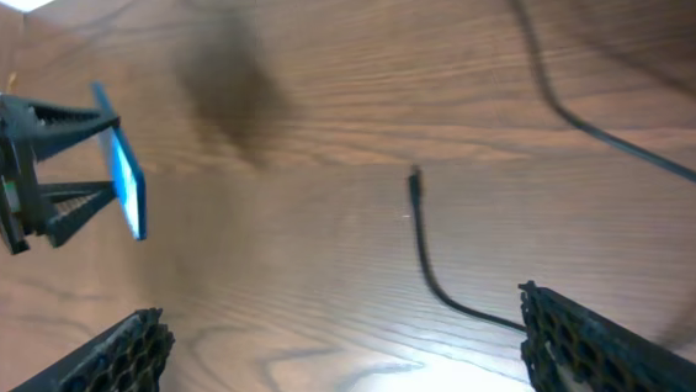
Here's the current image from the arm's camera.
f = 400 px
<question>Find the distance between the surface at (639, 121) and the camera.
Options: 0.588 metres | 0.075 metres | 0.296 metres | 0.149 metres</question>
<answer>0.296 metres</answer>
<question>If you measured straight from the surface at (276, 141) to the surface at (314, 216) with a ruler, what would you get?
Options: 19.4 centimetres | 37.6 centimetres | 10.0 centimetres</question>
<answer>10.0 centimetres</answer>
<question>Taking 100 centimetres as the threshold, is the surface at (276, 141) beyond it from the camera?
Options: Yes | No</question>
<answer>No</answer>
